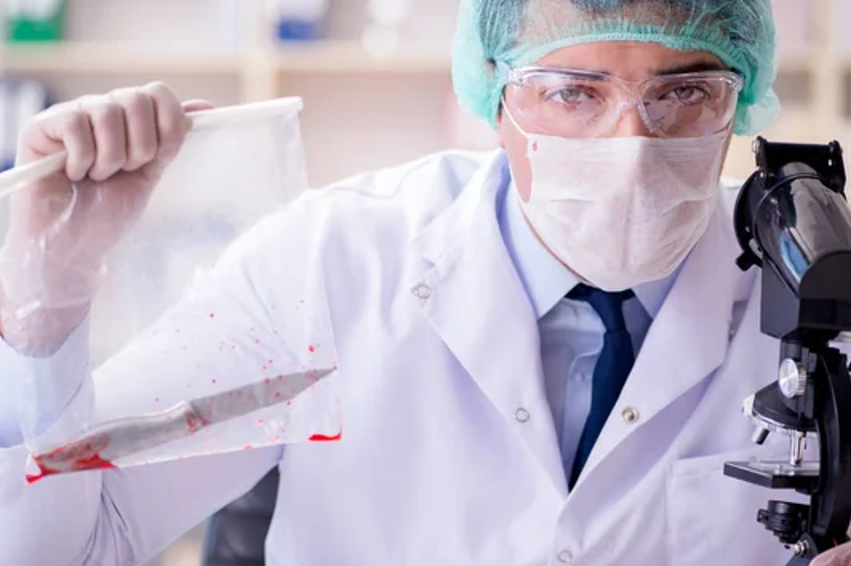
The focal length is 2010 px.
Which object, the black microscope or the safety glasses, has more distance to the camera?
the safety glasses
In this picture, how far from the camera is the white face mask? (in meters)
about 1.36 m
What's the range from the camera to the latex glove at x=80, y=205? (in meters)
about 1.28 m
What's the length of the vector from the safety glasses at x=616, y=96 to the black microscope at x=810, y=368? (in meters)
about 0.27 m
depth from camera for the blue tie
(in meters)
about 1.43 m
